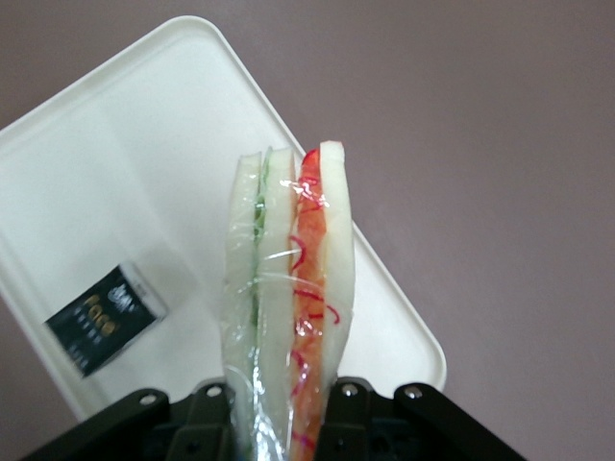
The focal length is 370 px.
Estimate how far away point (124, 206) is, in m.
0.311
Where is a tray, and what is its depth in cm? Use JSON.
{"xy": [125, 192], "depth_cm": 31.2}
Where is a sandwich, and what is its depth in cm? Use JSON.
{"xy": [288, 288], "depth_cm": 11.9}
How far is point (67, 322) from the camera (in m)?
0.275
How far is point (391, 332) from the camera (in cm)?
30.2
